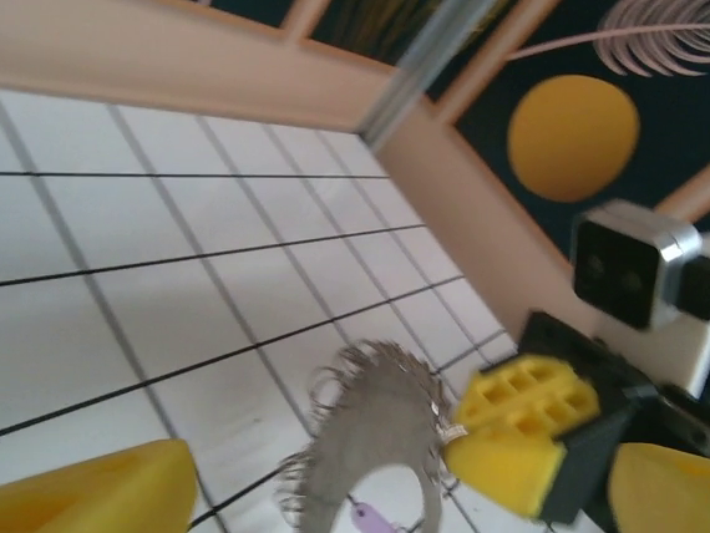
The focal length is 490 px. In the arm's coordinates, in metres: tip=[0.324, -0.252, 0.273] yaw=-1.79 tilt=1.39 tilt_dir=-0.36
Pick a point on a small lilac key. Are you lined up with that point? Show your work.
Small lilac key: pixel (371, 526)
Spot straight below the gripper: below the image
Error right in the image: about 0.165 m
Error up in the image: about 0.127 m
Image right, in the arm's axes = (cos(yaw), sin(yaw)) = (cos(-1.79), sin(-1.79)) = (-0.217, -0.976)
Image up, in the arm's axes = (-sin(yaw), cos(yaw)) = (0.976, -0.217)
Move = error right * image right + error up * image up = 0.165 * (-0.217, -0.976) + 0.127 * (0.976, -0.217) = (0.088, -0.189) m
Target = tip + move = (0.324, -0.252) + (0.088, -0.189) = (0.412, -0.441) m
Distance to move = sqrt(0.088^2 + (-0.189)^2) = 0.208 m
Lined up (within 0.02 m)? 0.208 >= 0.02, so no
